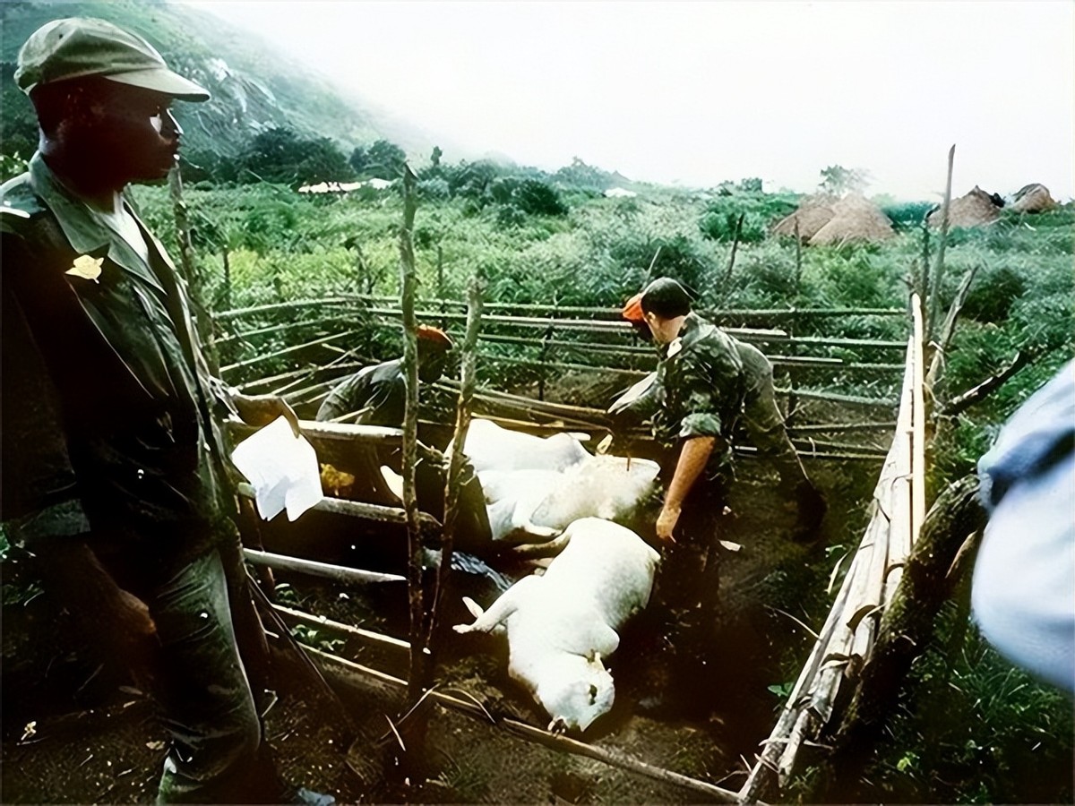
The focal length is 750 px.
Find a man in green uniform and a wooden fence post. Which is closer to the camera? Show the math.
Man in green uniform: at (689, 436), depth ≈ 331.3 cm
Wooden fence post: at (413, 432), depth ≈ 258.5 cm
Compare the depths: 258.5 < 331.3
Closer to the camera: wooden fence post
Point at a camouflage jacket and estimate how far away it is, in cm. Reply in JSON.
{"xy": [700, 387], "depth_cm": 331.4}
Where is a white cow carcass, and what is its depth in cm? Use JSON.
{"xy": [571, 619], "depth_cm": 295.0}
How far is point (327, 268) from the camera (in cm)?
324.4
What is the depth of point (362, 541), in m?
3.30
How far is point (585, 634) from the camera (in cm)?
295.4
